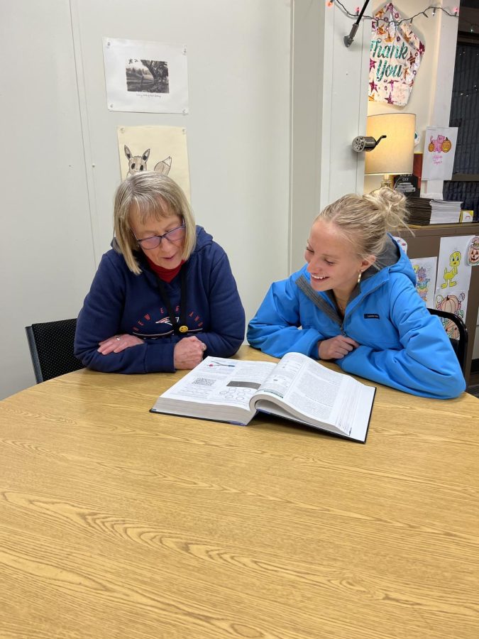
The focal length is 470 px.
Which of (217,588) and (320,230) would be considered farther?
(320,230)

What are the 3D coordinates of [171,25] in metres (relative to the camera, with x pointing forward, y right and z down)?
(2.17, -0.32, -1.37)

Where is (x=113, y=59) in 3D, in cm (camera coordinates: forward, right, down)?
(211, -57, -117)

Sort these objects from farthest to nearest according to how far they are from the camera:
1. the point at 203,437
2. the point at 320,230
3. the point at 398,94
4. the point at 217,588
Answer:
the point at 398,94 > the point at 320,230 > the point at 203,437 > the point at 217,588

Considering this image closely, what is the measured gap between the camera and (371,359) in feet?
4.29

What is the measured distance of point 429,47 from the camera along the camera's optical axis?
2748mm

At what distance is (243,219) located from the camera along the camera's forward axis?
2510 millimetres

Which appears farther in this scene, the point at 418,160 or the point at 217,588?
the point at 418,160

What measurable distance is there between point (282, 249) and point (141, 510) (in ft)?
6.58

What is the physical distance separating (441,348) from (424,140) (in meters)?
2.12

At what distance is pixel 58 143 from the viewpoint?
6.89ft

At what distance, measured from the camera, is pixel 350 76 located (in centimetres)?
221

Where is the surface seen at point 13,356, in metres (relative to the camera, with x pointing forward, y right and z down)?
(2.22, -1.08, 0.17)

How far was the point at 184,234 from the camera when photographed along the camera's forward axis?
141 centimetres

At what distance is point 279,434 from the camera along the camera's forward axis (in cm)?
104

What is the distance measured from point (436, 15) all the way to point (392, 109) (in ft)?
1.92

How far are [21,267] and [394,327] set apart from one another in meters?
1.69

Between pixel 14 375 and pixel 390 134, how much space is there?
221 cm

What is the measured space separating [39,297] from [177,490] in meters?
1.66

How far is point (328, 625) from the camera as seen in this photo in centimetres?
58

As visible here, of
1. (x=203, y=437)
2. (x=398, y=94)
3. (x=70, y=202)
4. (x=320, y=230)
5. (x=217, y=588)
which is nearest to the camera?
(x=217, y=588)

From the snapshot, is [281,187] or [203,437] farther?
[281,187]

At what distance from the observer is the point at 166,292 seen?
4.93ft
